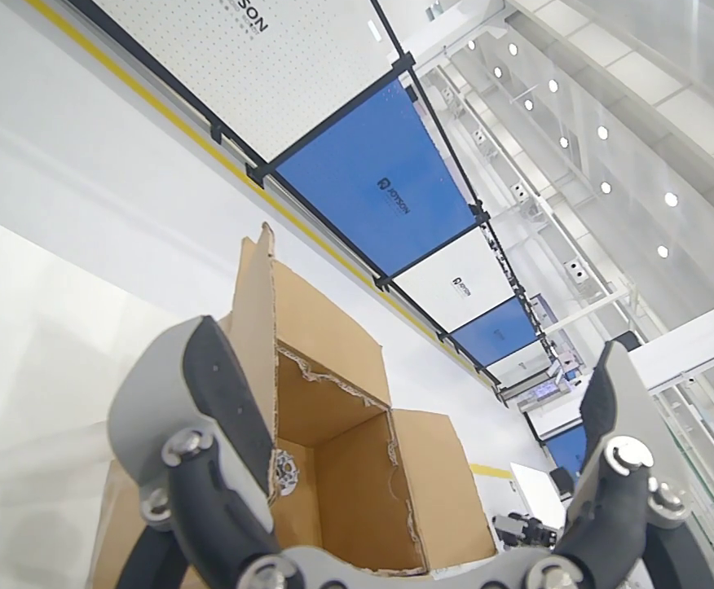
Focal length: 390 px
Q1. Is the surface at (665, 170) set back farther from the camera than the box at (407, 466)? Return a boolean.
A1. True

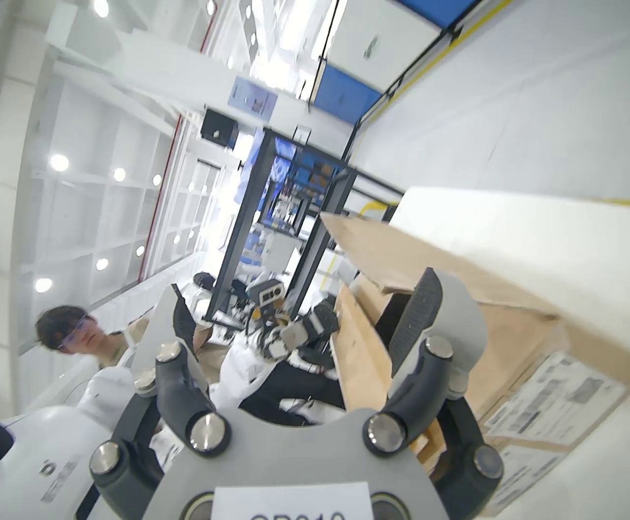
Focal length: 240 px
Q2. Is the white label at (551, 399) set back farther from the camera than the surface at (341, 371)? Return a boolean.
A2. False

